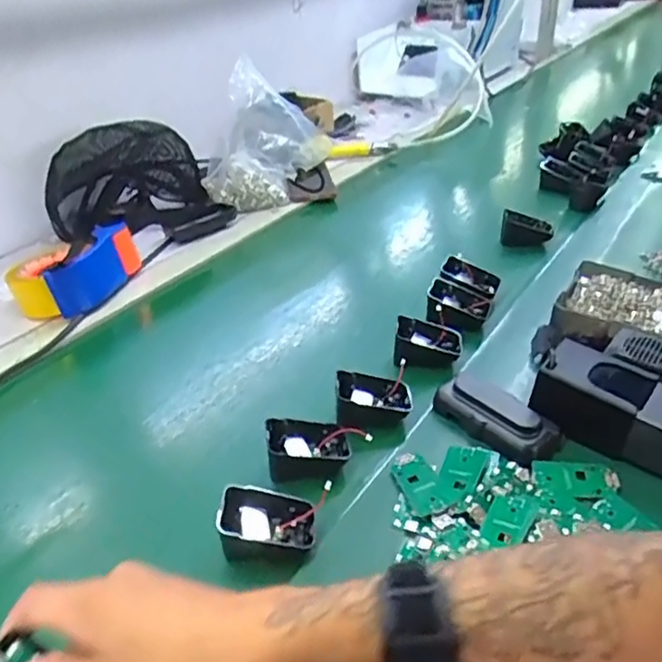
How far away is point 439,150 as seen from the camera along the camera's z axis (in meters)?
1.236

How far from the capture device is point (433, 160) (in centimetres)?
124.5

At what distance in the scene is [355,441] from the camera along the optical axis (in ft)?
1.716

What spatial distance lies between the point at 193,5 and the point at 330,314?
4.018 feet

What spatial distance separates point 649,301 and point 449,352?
21.9cm

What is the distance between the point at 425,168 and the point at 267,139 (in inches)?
16.77

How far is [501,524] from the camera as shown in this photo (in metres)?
0.436

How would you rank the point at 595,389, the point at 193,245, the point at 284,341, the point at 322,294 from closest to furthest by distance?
the point at 595,389, the point at 284,341, the point at 322,294, the point at 193,245

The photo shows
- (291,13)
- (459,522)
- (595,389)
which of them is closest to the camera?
(459,522)

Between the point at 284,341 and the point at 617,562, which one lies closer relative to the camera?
the point at 617,562

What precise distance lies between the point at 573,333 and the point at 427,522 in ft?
0.917

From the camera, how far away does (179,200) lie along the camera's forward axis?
3.342ft

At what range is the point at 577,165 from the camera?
3.323 feet

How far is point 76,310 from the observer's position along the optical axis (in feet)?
2.398

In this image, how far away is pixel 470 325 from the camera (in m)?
0.672

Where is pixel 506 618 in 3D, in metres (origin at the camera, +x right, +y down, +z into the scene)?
(0.081, 0.133, 0.284)

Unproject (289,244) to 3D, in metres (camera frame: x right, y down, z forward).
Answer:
(-0.067, -0.140, 0.997)

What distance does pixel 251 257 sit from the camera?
3.208ft

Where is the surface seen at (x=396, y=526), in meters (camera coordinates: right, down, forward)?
(0.048, 0.144, 0.450)

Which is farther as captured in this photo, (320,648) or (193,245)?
(193,245)

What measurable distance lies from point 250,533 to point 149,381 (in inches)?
17.53

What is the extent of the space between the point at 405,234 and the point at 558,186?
285mm

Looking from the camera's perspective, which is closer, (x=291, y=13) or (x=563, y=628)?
(x=563, y=628)
